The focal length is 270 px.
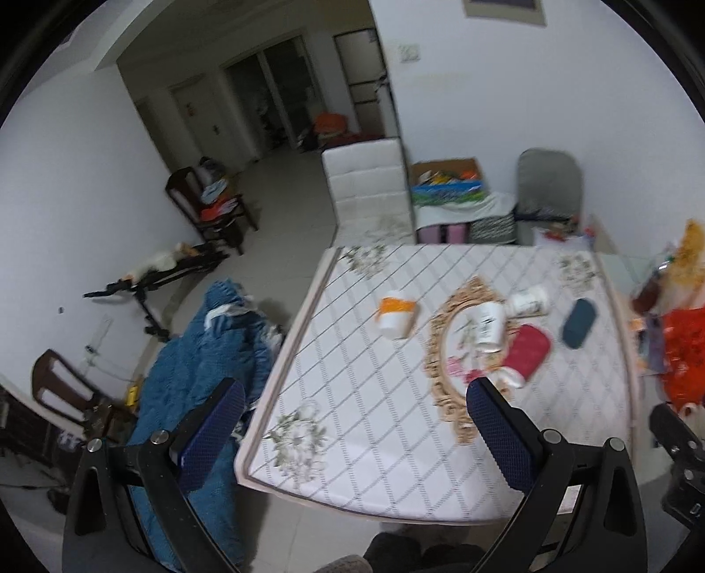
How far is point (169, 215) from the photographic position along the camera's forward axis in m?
1.937

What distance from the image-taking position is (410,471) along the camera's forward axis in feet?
1.391

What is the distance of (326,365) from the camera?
2.017ft

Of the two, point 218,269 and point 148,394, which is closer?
point 148,394

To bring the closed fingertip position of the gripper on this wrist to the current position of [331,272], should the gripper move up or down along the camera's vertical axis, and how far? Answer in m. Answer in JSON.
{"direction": "up", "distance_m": 0.118}

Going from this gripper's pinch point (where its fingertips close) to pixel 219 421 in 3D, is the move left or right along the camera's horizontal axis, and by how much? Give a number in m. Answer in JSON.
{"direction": "left", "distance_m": 0.052}

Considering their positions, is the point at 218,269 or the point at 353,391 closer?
the point at 353,391

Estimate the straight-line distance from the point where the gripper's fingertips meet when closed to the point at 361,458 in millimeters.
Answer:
430

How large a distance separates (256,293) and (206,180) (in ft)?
7.685

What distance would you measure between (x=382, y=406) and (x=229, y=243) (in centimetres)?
239.5

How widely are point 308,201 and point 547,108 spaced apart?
2426mm

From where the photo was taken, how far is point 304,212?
2609 millimetres

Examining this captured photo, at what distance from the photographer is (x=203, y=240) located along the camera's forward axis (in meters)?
2.372

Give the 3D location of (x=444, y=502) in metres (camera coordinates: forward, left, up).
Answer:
(0.368, -0.162, -0.365)

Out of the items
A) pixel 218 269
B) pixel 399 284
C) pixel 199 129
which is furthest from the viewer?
pixel 199 129

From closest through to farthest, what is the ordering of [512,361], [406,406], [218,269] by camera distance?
[512,361] < [406,406] < [218,269]

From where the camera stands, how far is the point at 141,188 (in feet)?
5.262

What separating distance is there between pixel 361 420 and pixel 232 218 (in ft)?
7.750

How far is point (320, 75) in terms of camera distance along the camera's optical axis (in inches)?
116.96

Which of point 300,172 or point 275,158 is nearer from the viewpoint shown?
point 300,172

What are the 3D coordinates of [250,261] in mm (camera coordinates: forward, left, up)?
(2301, 948, 345)

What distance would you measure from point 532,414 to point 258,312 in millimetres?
1132

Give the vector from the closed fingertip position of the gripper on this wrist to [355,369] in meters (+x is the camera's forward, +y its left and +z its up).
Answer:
(0.462, -0.001, -0.120)

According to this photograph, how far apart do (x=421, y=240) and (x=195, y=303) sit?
1956mm

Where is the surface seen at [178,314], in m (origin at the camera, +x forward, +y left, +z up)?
(2.092, 1.609, -0.134)

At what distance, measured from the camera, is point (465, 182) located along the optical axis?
109.1 centimetres

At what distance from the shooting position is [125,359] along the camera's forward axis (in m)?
1.554
